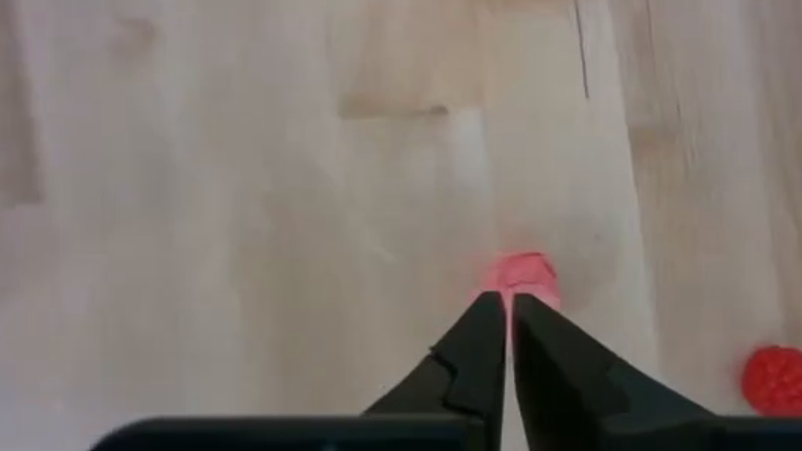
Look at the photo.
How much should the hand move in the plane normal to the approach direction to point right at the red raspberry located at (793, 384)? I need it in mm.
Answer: 98 to the right, then 48 down
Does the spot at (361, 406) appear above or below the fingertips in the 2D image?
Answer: below
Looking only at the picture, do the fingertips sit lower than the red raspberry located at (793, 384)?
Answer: no
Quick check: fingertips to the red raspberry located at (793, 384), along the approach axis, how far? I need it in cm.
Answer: 3.8
